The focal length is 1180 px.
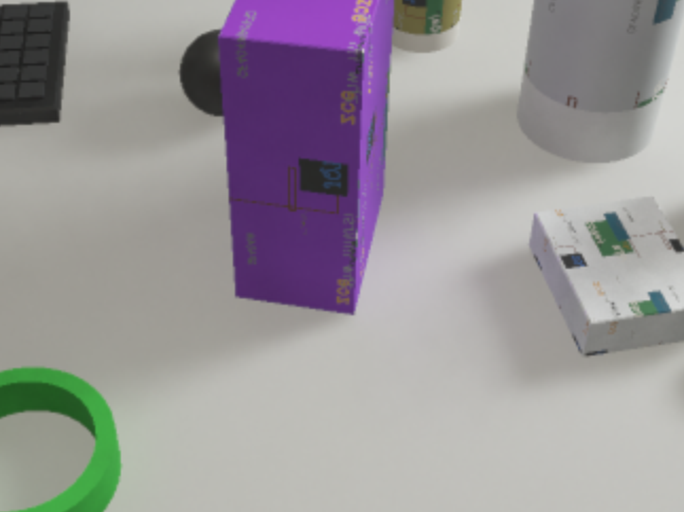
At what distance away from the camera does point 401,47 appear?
0.832m

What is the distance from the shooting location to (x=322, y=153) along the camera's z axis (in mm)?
574

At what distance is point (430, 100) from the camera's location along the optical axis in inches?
31.16

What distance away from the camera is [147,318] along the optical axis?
0.648m

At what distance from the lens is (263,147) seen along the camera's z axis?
0.578m

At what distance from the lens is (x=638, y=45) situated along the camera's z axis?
2.253 ft
